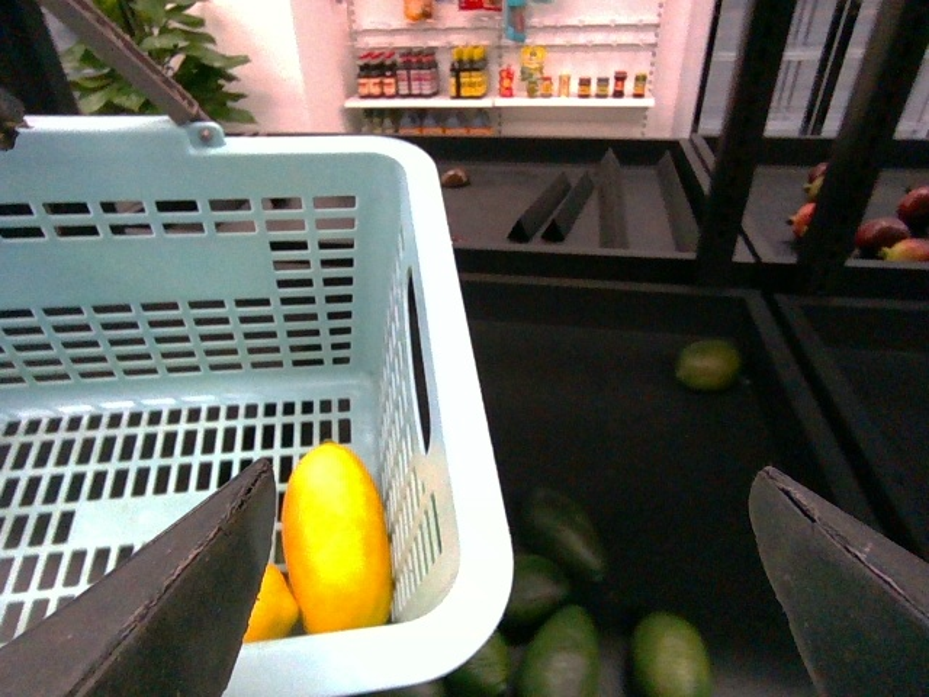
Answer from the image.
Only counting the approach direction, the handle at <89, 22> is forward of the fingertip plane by 0.213 m.
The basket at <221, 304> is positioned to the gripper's left.
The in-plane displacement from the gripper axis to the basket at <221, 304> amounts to 0.170 m left and 0.092 m down.
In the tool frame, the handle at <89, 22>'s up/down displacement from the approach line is 0.070 m up.
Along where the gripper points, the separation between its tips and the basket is 0.271 m.
